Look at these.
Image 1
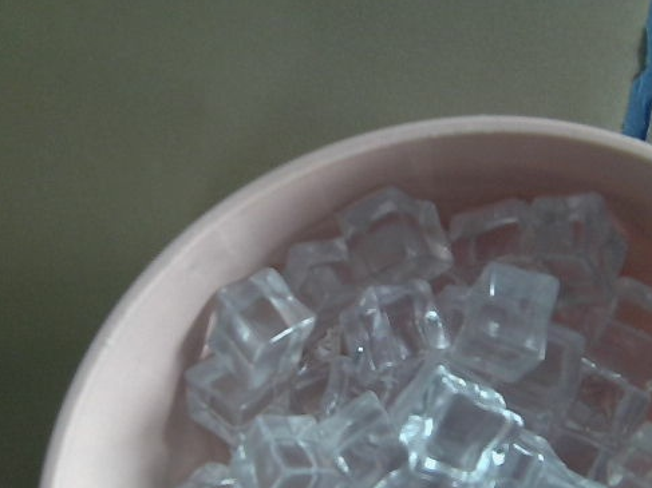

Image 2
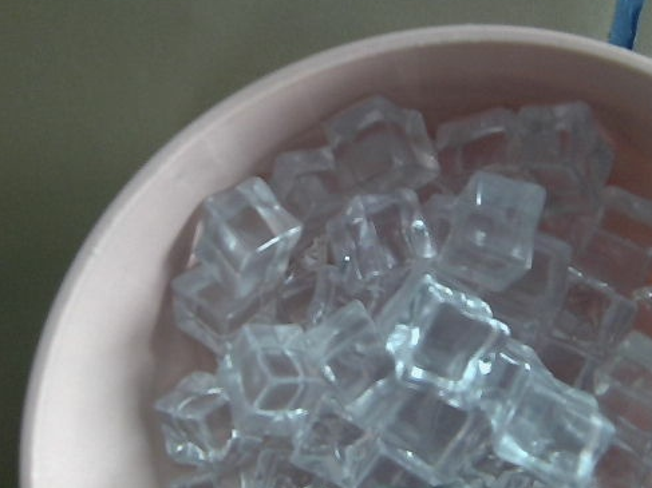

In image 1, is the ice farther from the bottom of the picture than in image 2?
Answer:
no
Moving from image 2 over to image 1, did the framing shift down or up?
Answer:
up
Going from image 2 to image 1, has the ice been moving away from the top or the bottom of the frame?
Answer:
the top
